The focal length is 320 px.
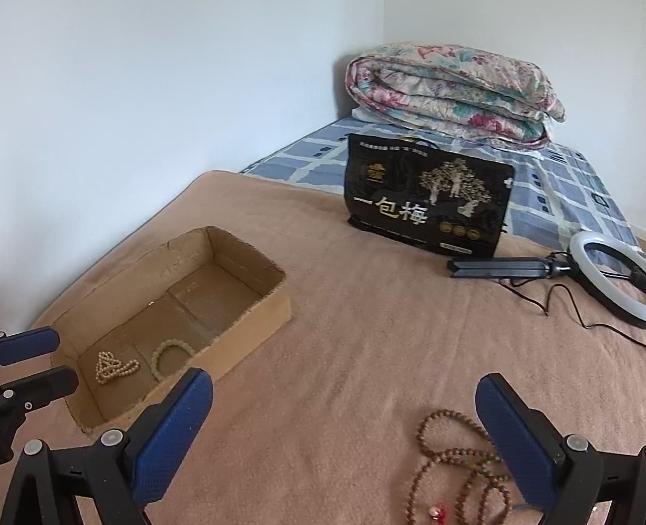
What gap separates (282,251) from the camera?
0.466m

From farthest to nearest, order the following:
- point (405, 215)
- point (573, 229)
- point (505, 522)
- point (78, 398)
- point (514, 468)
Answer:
point (573, 229)
point (405, 215)
point (78, 398)
point (505, 522)
point (514, 468)

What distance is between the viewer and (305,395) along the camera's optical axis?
0.291 m

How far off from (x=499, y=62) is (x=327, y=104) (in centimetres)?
60.5

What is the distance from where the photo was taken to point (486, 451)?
22.1cm

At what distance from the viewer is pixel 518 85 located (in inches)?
29.49

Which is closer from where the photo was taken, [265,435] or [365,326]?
[265,435]

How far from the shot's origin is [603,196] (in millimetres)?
721

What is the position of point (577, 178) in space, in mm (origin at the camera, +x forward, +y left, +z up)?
(814, -848, 298)

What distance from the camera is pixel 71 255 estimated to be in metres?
0.424

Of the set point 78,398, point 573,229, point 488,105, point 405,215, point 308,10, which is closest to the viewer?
point 78,398

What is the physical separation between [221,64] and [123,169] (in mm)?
313

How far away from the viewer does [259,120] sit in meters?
0.771

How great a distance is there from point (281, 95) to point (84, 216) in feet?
1.986

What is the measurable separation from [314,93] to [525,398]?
100.1 cm

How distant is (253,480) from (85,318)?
0.271 metres

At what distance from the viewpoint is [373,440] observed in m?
0.251

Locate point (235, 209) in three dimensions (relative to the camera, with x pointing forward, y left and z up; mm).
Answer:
(564, 158, 95)

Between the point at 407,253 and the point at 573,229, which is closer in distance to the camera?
the point at 407,253

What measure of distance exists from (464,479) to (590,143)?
1.596 metres

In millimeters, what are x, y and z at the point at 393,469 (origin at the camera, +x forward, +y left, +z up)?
(229, -58, -174)

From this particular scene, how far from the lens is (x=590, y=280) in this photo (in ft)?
1.228
